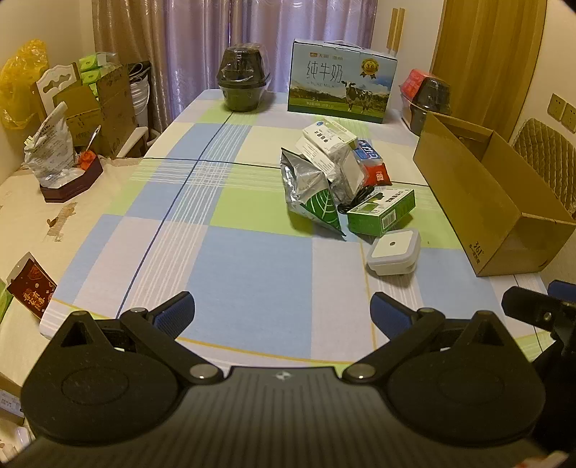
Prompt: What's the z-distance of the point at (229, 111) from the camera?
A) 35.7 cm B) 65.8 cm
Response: B)

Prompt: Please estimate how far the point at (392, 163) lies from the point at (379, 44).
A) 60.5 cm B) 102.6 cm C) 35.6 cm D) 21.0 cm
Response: B)

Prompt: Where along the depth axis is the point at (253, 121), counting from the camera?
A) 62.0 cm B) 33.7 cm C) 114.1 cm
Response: A)

